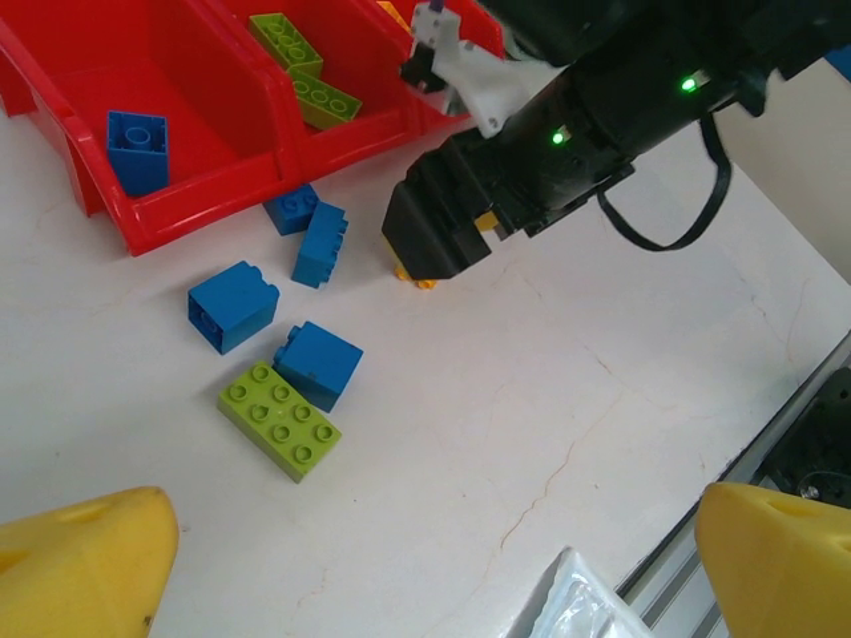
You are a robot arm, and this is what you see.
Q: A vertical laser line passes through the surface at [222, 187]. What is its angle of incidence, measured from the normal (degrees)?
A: 50
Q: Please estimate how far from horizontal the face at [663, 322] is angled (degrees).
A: 0
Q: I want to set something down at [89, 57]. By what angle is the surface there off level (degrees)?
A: 86
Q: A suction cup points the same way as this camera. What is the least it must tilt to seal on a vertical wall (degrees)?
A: 53
